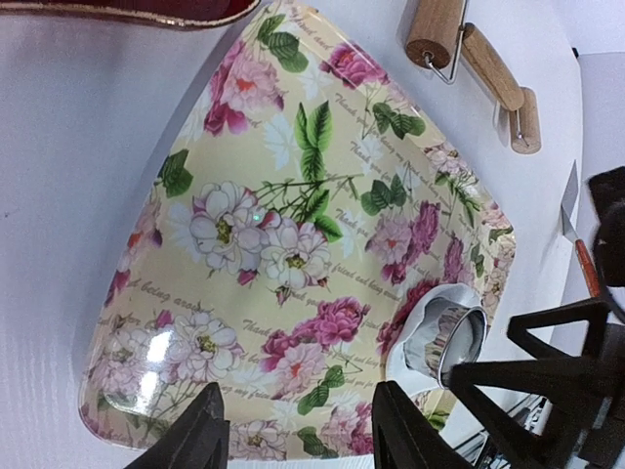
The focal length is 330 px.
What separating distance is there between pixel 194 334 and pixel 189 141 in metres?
0.08

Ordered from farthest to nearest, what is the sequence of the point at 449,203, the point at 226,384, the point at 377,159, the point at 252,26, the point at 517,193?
the point at 517,193, the point at 449,203, the point at 377,159, the point at 226,384, the point at 252,26

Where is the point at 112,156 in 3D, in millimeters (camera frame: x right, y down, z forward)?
(-73, -28, 111)

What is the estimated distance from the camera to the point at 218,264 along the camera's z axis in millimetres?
139

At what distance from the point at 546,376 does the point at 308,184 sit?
13.5 cm

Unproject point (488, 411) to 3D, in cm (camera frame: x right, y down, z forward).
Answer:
(8.7, 8.6, 12.4)

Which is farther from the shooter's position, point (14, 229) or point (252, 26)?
point (252, 26)

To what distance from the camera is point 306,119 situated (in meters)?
0.15

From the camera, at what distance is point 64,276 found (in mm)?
106

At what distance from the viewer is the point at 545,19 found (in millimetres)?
354

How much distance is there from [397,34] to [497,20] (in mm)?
184

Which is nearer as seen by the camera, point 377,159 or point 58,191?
point 58,191

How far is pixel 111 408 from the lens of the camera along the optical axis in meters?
0.12

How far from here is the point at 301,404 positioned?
0.18 metres

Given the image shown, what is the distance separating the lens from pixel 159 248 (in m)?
0.12

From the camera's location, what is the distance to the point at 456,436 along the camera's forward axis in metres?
0.33

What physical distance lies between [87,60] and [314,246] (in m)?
0.13
